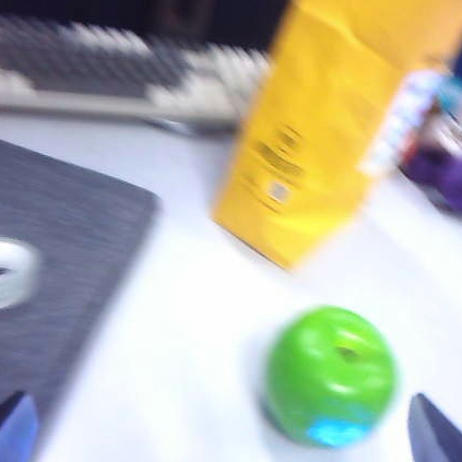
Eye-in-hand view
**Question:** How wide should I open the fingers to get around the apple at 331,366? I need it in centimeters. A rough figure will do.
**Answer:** 7 cm.

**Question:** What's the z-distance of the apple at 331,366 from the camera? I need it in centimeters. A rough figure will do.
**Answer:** 27 cm.

